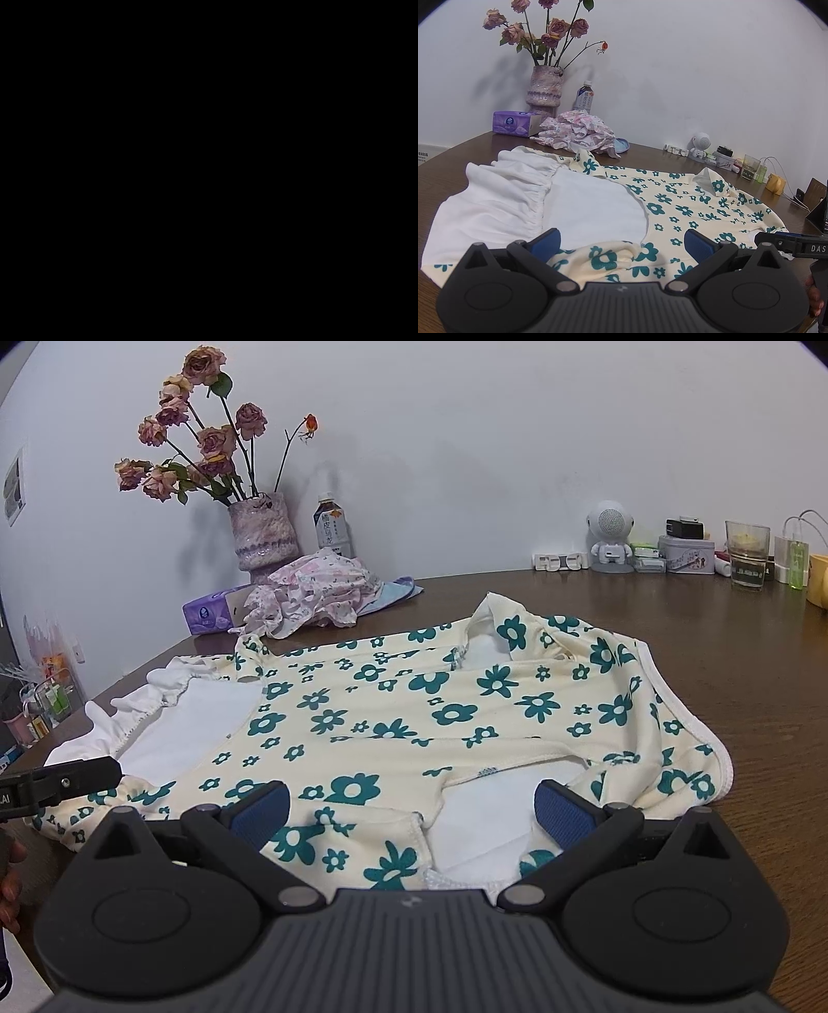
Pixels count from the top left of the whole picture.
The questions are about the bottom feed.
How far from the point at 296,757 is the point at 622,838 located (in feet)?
0.682

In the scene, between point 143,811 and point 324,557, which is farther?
point 324,557

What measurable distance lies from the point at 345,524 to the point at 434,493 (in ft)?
0.655

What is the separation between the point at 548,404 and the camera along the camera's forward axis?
0.546 meters

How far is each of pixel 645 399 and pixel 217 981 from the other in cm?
87.6

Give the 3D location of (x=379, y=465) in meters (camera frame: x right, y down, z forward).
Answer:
(-0.071, -0.452, 0.683)

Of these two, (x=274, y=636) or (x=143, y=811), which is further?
(x=274, y=636)

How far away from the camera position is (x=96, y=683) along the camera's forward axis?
50.31 inches

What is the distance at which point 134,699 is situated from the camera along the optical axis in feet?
1.160

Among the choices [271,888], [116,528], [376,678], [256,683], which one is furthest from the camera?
[116,528]

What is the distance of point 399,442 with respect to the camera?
2.135 feet

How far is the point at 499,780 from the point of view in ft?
0.625

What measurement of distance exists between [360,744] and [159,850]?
179 mm

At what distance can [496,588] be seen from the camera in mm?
587

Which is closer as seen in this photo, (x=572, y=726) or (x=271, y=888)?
(x=271, y=888)

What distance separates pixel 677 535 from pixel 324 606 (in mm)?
636

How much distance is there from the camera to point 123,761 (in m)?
0.272

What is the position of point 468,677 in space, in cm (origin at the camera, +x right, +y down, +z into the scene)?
(4.1, -1.0, 28.8)

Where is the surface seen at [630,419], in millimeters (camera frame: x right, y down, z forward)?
(411, -511, 510)

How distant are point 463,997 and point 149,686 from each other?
1.559 feet

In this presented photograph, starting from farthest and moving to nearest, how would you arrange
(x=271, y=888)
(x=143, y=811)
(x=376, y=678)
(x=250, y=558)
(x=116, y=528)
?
(x=116, y=528), (x=250, y=558), (x=376, y=678), (x=143, y=811), (x=271, y=888)

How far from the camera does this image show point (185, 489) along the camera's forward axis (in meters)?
0.602

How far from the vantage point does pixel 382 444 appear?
2.165 ft
